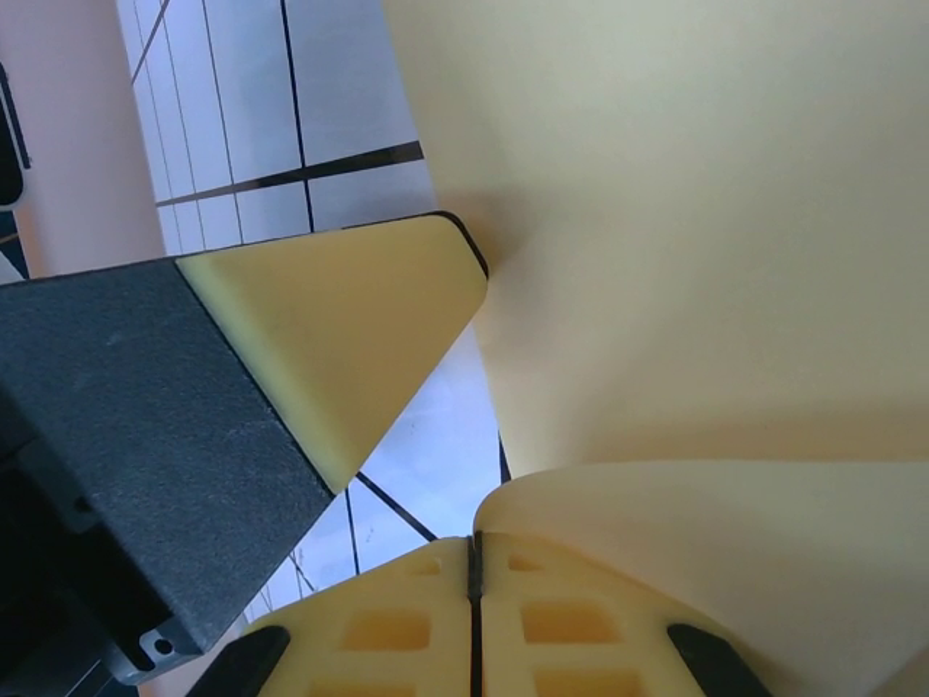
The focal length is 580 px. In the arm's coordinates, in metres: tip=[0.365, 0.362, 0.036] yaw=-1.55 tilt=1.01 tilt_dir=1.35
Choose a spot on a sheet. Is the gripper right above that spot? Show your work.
Sheet: at (697, 218)
Going straight down, the gripper lands at: (575, 525)
Gap right in the picture ≈ 0.021 m
Gap up in the picture ≈ 0.055 m
Picture right, in the arm's axes = (cos(yaw), sin(yaw)) = (cos(-1.55), sin(-1.55)) = (0.021, -1.000)
Picture up, in the arm's axes = (-sin(yaw), cos(yaw)) = (1.000, 0.021)
Move = gap right * picture right + gap up * picture up = 0.021 * (0.021, -1.000) + 0.055 * (1.000, 0.021) = (0.055, -0.020) m
Goal = tip + move = (0.365, 0.362) + (0.055, -0.020) = (0.420, 0.342) m
Length of the move = sqrt(0.055^2 + (-0.020)^2) = 0.059 m
Lined up (within 0.02 m)? 0.059 >= 0.02, so no
